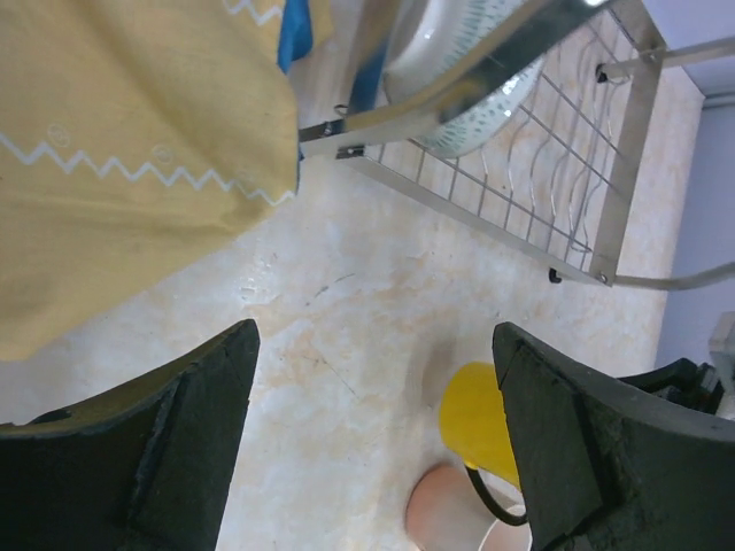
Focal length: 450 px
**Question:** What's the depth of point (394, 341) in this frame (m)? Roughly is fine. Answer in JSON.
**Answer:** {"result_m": 0.40}

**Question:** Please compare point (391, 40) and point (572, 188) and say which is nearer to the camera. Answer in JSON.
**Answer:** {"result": "point (391, 40)"}

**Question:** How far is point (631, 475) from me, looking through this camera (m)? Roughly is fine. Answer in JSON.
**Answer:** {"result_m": 0.07}

